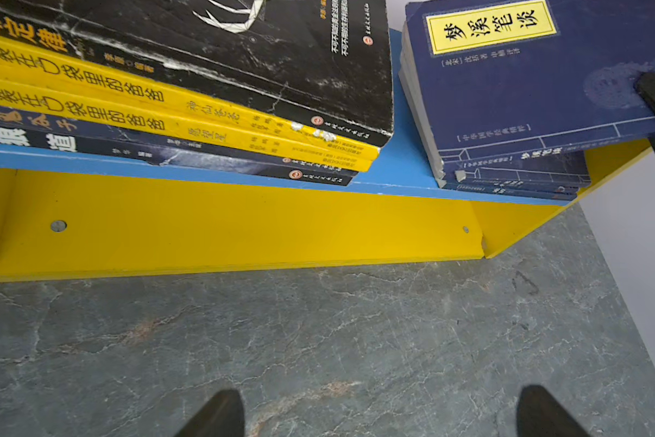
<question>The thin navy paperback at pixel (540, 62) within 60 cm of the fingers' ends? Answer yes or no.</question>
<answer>Yes.</answer>
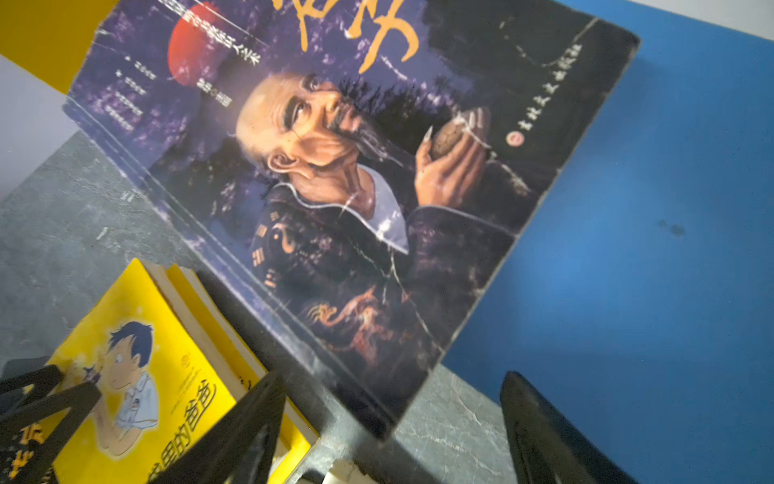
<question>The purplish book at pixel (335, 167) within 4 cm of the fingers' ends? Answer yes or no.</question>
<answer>No.</answer>
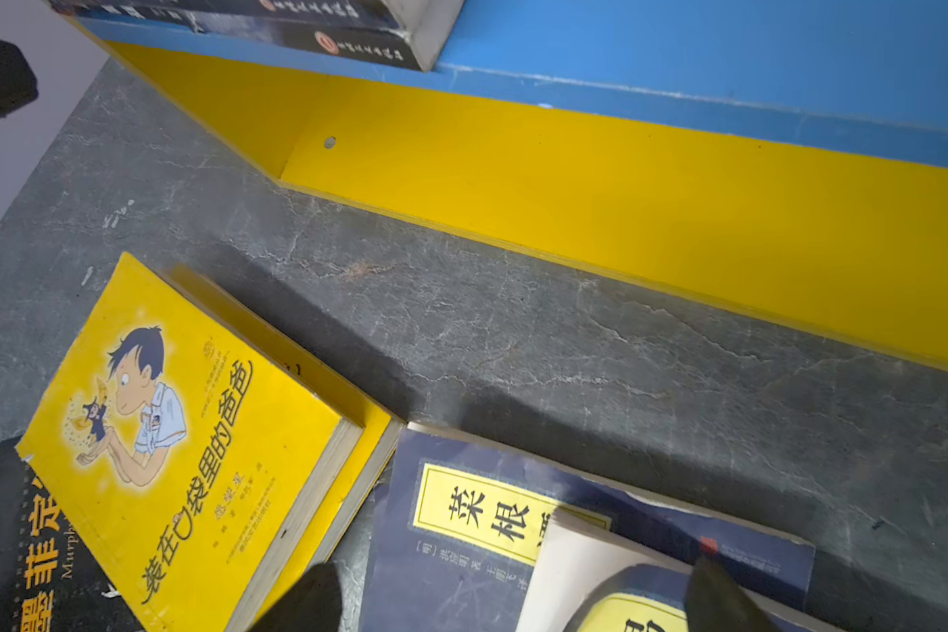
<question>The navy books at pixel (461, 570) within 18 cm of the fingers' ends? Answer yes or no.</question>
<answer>Yes.</answer>
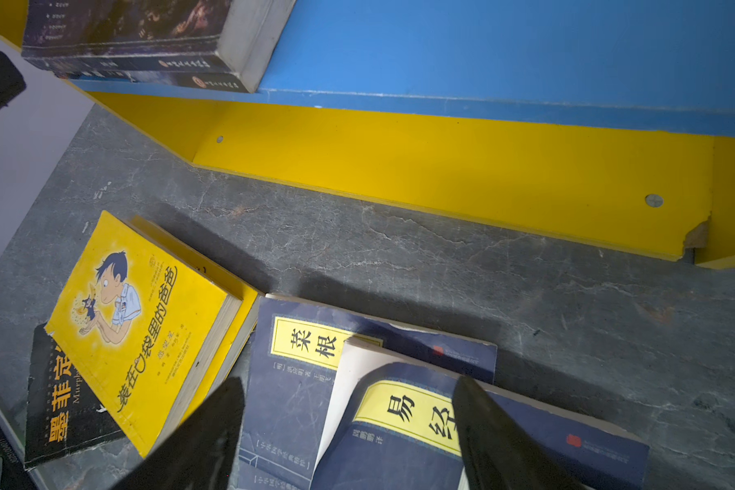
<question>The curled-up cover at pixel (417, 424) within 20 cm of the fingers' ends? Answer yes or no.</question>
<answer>Yes.</answer>
